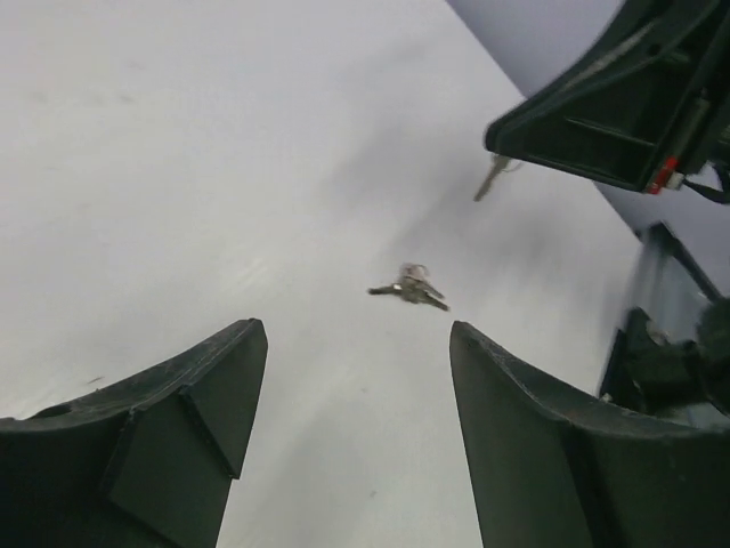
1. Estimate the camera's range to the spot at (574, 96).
21.3 cm
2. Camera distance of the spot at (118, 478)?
6.5 cm
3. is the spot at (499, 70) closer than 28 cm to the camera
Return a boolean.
false
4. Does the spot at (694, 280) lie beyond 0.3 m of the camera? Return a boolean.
true
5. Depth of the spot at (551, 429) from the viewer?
6.5 cm
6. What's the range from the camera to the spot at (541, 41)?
61.6 cm
